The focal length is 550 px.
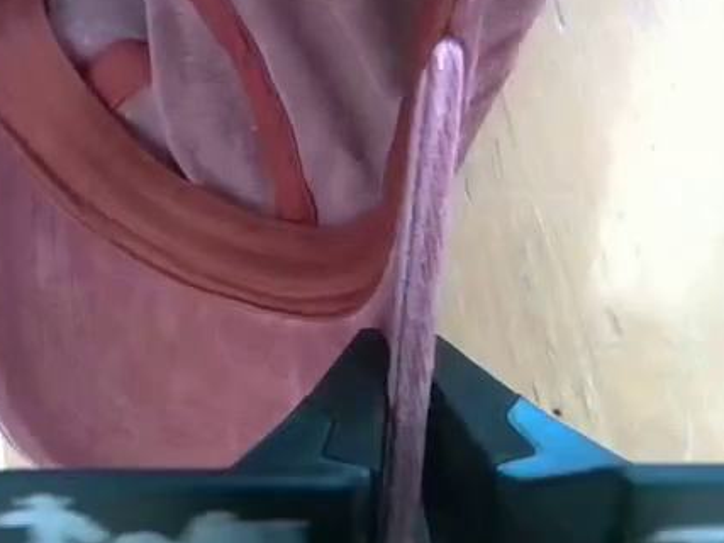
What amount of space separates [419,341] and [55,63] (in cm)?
14.8

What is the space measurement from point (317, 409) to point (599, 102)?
0.299ft

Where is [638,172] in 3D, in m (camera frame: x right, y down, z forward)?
(0.057, -0.021, 0.115)

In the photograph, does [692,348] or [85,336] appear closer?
[692,348]

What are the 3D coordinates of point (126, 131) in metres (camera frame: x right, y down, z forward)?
(-0.070, -0.041, 0.162)

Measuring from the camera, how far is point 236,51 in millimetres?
148

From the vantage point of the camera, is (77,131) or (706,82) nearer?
(706,82)

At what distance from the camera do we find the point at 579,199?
0.395ft

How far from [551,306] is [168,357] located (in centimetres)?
10.9

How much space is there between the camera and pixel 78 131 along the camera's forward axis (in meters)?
0.160

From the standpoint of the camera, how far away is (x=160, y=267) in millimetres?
160

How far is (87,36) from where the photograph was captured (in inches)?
6.42

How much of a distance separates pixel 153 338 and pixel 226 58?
83mm

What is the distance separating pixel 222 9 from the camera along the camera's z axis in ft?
0.488

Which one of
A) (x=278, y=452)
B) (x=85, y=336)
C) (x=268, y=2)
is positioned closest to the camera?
(x=278, y=452)

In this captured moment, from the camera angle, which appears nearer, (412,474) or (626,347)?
(412,474)

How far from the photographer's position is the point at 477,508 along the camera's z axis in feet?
0.220

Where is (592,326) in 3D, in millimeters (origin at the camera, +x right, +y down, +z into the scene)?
(49, 12, 119)

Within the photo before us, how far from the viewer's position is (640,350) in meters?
0.115

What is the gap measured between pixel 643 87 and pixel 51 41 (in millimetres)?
163

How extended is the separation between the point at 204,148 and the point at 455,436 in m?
0.114

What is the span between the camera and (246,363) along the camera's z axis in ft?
0.510

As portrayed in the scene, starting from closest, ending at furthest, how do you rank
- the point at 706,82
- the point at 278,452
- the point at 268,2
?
1. the point at 278,452
2. the point at 706,82
3. the point at 268,2
